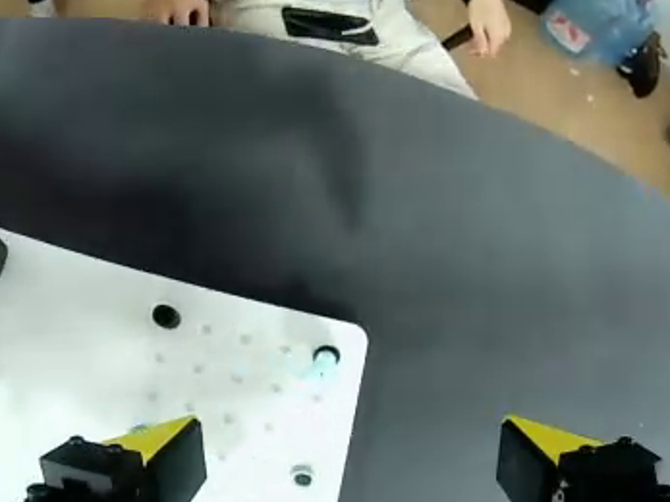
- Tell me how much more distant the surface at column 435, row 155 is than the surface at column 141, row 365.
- ~0.075 metres.
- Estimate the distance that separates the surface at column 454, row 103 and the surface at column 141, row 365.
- ~0.261 metres.
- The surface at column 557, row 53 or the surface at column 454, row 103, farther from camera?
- The surface at column 557, row 53.
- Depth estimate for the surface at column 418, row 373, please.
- ~0.208 metres.
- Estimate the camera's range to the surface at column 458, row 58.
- ~1.306 metres.
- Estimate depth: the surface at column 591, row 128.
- ~1.336 metres.
